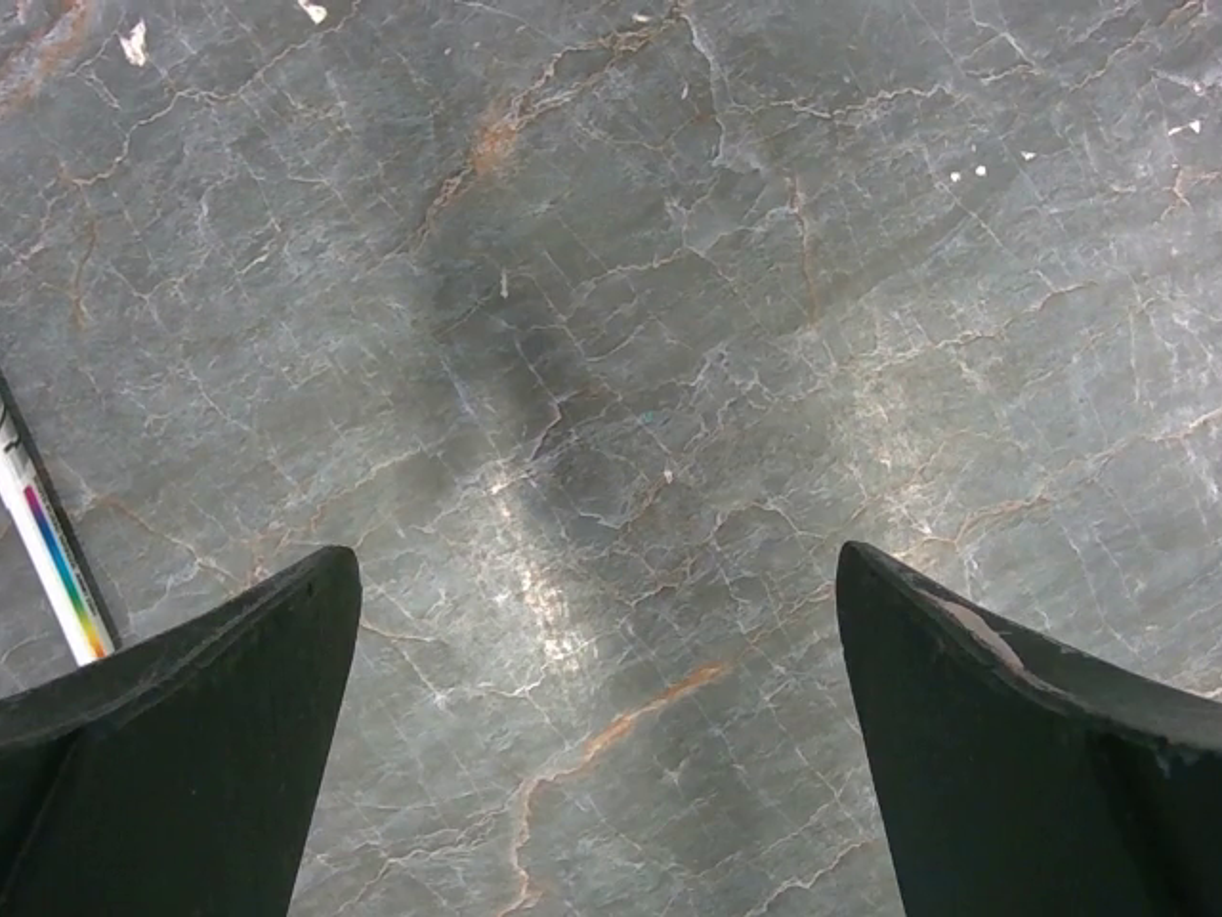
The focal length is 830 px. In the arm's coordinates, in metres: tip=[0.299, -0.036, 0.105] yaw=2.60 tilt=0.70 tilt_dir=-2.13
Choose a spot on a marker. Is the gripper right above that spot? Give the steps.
Marker: at (2, 449)
Where the gripper would land: (592, 467)
Error right in the picture ≈ -0.163 m
Error up in the picture ≈ 0.008 m
Picture right, in the arm's axes = (cos(yaw), sin(yaw)) = (cos(2.60), sin(2.60)) = (-0.857, 0.516)
Picture up, in the arm's axes = (-sin(yaw), cos(yaw)) = (-0.516, -0.857)
Move = error right × picture right + error up × picture up = -0.163 × (-0.857, 0.516) + 0.008 × (-0.516, -0.857) = (0.136, -0.091) m
Goal = tip + move = (0.299, -0.036) + (0.136, -0.091) = (0.435, -0.127) m
Distance to move = √(0.136² + (-0.091)²) = 0.164 m
Lined up (within 0.02 m)? 0.164 ≥ 0.02, so no
